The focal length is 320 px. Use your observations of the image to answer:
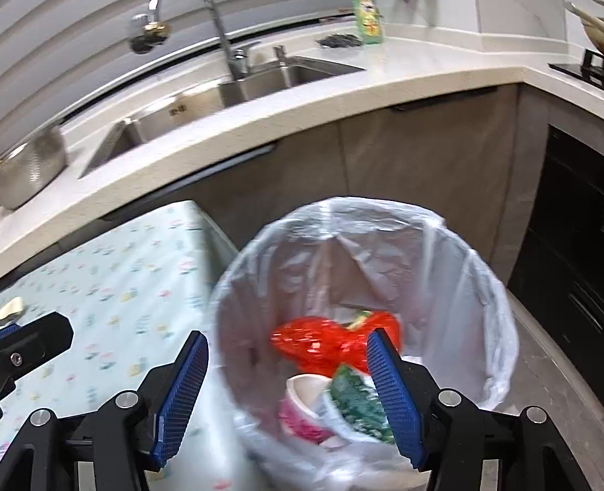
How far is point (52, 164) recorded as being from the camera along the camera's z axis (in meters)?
0.522

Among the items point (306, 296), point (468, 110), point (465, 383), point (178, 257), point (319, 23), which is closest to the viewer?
point (465, 383)

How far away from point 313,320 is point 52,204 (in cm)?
46.6

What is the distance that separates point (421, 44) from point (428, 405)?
38.00 inches

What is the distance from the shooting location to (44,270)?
0.395 meters

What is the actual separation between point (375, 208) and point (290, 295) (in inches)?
5.35

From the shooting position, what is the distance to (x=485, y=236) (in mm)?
846

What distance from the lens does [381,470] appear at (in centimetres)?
14.1

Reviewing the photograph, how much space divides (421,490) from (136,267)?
856 mm

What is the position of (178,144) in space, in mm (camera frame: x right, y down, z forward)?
(-176, -148, 418)

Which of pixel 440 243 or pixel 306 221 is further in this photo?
pixel 306 221

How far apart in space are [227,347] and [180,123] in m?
0.767

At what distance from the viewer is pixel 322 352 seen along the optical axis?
1.049ft

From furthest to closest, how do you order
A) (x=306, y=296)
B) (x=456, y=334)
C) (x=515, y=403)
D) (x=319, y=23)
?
(x=319, y=23)
(x=515, y=403)
(x=306, y=296)
(x=456, y=334)

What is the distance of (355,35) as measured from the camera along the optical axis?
86.7cm

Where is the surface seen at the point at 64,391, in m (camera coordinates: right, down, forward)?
(-0.228, 0.139, 0.217)

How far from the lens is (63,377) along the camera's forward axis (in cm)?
23.0

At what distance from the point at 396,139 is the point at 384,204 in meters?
0.297

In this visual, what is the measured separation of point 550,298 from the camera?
72.4cm

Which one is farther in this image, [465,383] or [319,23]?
[319,23]

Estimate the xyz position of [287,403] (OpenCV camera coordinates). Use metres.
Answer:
(-0.014, 0.158, 0.291)

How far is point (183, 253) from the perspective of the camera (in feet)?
1.090

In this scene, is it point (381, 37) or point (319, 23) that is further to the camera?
point (319, 23)
